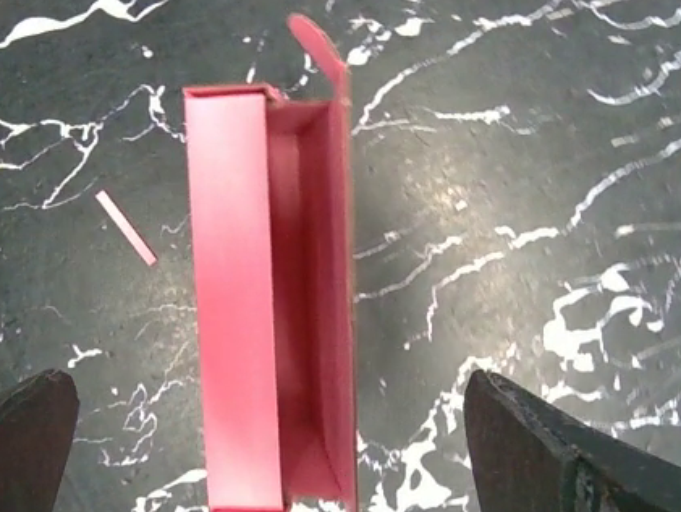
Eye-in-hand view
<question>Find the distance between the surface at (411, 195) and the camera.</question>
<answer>277 mm</answer>
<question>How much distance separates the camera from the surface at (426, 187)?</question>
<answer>277 mm</answer>
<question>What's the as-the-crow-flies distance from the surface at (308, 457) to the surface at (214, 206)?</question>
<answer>87 mm</answer>
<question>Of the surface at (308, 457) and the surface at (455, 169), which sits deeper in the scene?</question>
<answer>The surface at (455, 169)</answer>
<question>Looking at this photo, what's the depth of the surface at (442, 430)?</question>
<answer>284 mm</answer>
